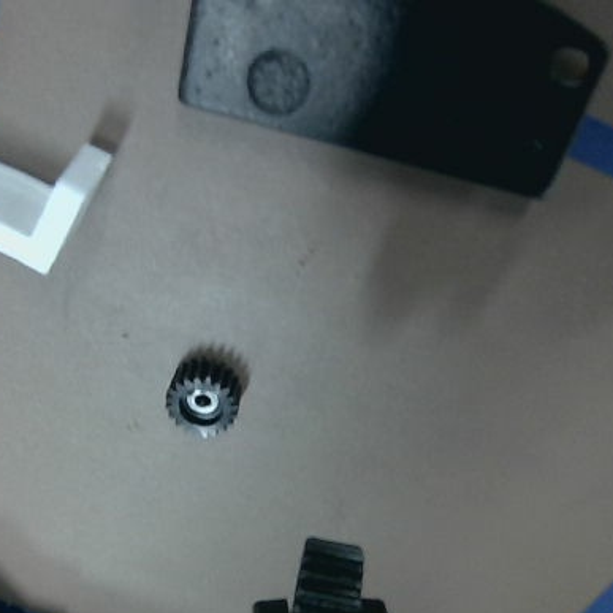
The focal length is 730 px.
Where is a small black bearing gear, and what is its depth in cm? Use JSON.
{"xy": [331, 572], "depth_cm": 15.1}
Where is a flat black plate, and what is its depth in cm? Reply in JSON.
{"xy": [385, 81], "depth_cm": 15.4}
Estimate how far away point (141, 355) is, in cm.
20.9
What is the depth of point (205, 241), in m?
0.189
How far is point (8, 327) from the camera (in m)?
0.208
